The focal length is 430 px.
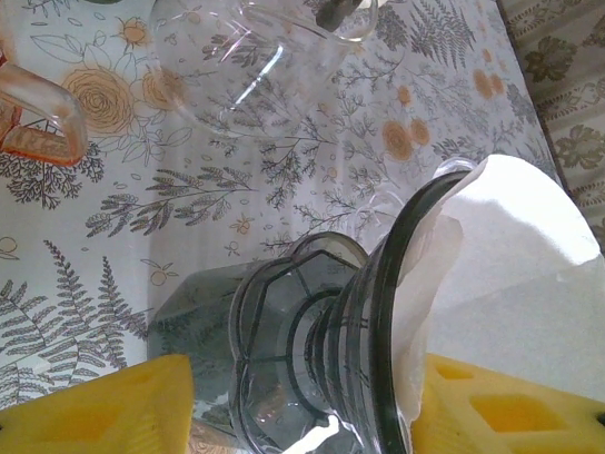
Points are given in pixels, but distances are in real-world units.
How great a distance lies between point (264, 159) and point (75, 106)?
0.507 feet

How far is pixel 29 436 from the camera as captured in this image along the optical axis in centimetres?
6.0

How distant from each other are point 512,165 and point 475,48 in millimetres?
511

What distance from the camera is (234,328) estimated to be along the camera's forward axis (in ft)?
0.50

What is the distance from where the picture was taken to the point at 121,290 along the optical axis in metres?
0.22

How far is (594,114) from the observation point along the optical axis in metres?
0.63

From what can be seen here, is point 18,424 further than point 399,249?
No

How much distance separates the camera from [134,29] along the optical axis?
25.8cm

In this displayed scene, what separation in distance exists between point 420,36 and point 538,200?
1.313 ft

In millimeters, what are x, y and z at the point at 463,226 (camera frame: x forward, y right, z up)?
(128, 47, 0)

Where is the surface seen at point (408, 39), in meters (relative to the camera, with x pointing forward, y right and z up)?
(0.454, 0.112, 0.198)

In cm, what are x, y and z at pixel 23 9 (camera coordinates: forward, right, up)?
(21.9, -14.8, 11.5)

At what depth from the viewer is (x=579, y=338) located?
0.14 metres

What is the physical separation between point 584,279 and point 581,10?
643mm

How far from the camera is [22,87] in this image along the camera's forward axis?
0.480 ft

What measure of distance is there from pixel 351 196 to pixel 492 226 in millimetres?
215

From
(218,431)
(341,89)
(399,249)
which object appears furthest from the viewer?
(341,89)

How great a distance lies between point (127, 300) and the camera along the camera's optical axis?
22.3 centimetres

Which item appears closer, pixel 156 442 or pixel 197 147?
pixel 156 442

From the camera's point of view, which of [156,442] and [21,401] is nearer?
[156,442]

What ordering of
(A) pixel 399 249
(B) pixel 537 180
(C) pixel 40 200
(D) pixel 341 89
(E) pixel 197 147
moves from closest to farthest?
(A) pixel 399 249 < (B) pixel 537 180 < (C) pixel 40 200 < (E) pixel 197 147 < (D) pixel 341 89

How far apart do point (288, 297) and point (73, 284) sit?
115 mm

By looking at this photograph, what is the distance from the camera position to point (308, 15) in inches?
14.24
